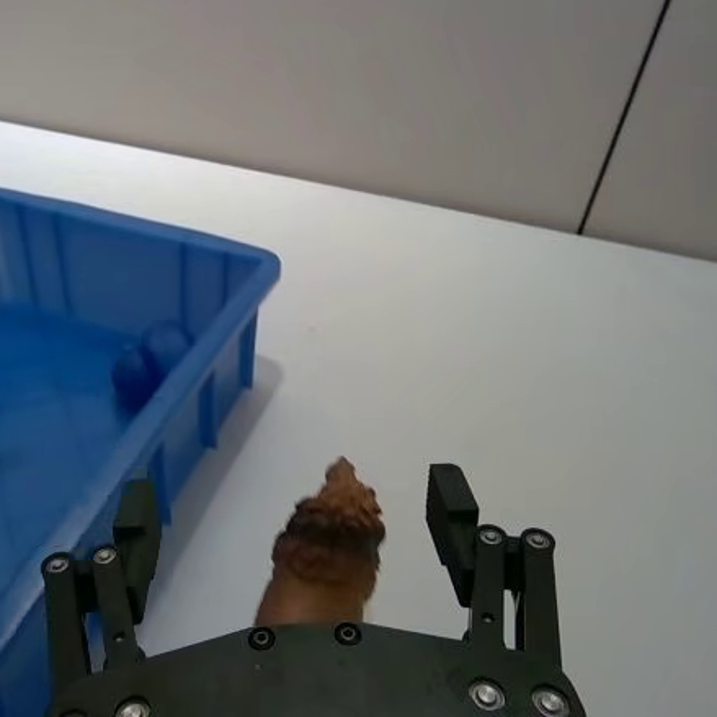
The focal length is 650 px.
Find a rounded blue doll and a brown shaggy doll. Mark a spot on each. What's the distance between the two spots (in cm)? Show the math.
Rounded blue doll: pixel (151, 361), depth ~ 30.1 cm
Brown shaggy doll: pixel (327, 546), depth ~ 19.7 cm
Offset across the image ~ 9.0 cm
Depth offset = 30.1 - 19.7 = 10.4 cm
Total distance = sqrt(offset across the image**2 + depth offset**2) = sqrt(9.0**2 + 10.4**2) = 13.8 cm
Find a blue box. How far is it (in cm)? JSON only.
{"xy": [131, 226], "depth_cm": 33.0}
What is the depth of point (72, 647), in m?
0.118
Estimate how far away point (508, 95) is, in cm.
49.6
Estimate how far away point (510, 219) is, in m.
0.550
